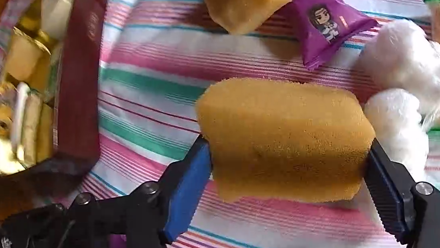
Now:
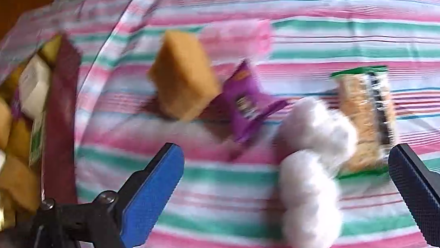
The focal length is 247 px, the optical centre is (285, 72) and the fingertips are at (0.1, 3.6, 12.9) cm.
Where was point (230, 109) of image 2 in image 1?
[300, 23]
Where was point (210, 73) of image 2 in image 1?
out of view
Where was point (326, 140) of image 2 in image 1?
[426, 80]
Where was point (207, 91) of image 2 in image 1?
out of view
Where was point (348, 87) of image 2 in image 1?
out of view
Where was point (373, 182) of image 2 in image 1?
out of view
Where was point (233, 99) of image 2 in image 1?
[306, 11]
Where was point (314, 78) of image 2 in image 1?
out of view
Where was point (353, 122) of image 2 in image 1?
out of view
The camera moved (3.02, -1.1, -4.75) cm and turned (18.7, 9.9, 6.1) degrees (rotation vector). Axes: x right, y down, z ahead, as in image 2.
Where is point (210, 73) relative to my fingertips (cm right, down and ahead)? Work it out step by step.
Same point in image 1: out of view, so can't triangulate
Depth by eye ≈ 20.6 cm
Right of the camera = (x − centre x) × depth ÷ focal length = (210 − 285) × 20.6 ÷ 247 = -6.3 cm
Down from the camera = (y − centre y) × depth ÷ focal length = (73 − 72) × 20.6 ÷ 247 = 0.1 cm
Offset = (right, down, depth) − fingertips = (-6.3, 0.1, 20.6) − (0.1, 3.6, 12.9) = (-6.4, -3.5, 7.7) cm
Between the fingers? no
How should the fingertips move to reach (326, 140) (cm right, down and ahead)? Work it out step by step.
Same point in image 1: (426, 80)
Lens distortion: too large to triangulate
Depth by eye ≈ 17.7 cm
Right of the camera ≈ 3.1 cm
Down from the camera ≈ 5.1 cm
Offset = (right, down, depth) − fingertips = (3.1, 5.1, 17.7) − (0.1, 3.6, 12.9) = (3.0, 1.5, 4.8) cm
Between the fingers? no
